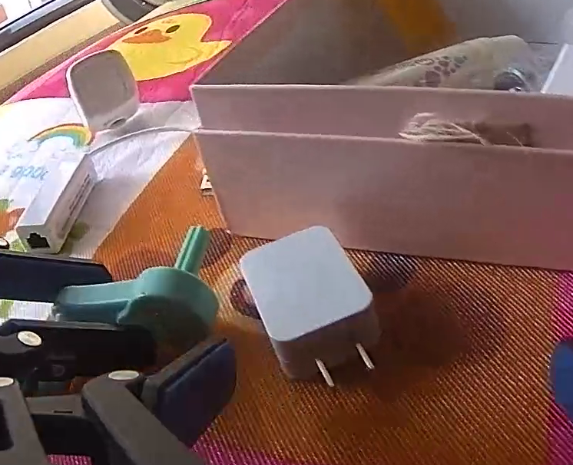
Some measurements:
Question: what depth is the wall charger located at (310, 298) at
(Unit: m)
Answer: 0.177 m

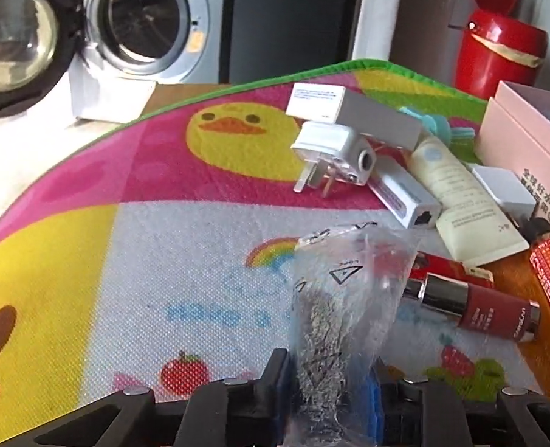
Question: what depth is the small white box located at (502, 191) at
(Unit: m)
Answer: 0.266 m

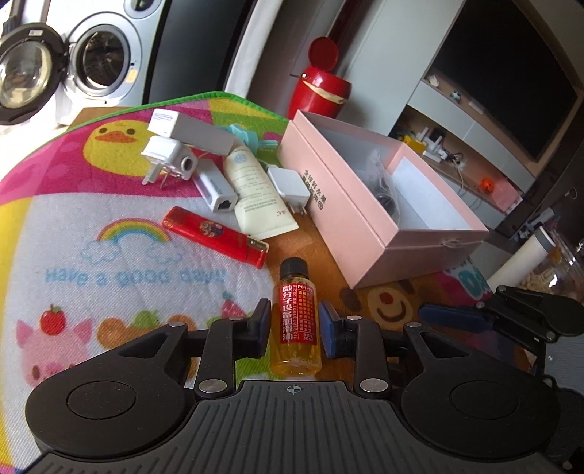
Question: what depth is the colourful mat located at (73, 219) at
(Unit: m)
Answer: 0.154 m

